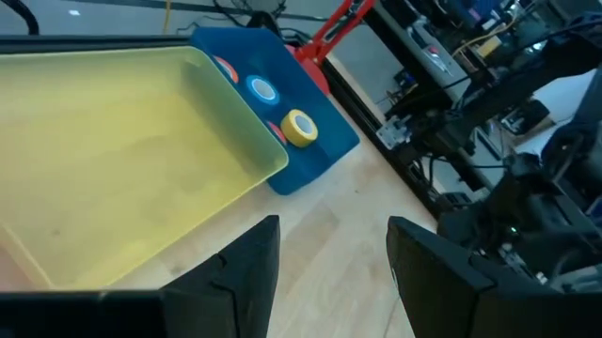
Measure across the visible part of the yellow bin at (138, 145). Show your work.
True span ≈ 21.2 cm
Edges: (136, 50), (146, 259)
Span in pixels = √((146 − 136)² + (259 − 50)²) = 209 px
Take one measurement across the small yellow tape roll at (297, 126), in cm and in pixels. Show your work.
True span ≈ 5.9 cm
Edges: (288, 114), (310, 143)
Span in pixels = √((310 − 288)² + (143 − 114)²) = 36 px
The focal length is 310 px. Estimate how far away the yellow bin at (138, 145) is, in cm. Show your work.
Depth = focal length × true span / span in pixels = 310 × 21.2 / 209 = 31.4 cm
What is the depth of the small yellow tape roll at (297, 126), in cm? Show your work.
Depth = focal length × true span / span in pixels = 310 × 5.9 / 36 = 50.8 cm
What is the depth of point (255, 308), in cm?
7.4
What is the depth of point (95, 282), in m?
0.24
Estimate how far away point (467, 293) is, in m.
0.06
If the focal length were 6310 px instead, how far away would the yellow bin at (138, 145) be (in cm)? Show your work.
Depth = focal length × true span / span in pixels = 6310 × 21.2 / 209 = 640.1 cm
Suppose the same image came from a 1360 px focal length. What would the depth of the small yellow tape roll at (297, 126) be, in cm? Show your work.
Depth = focal length × true span / span in pixels = 1360 × 5.9 / 36 = 222.9 cm
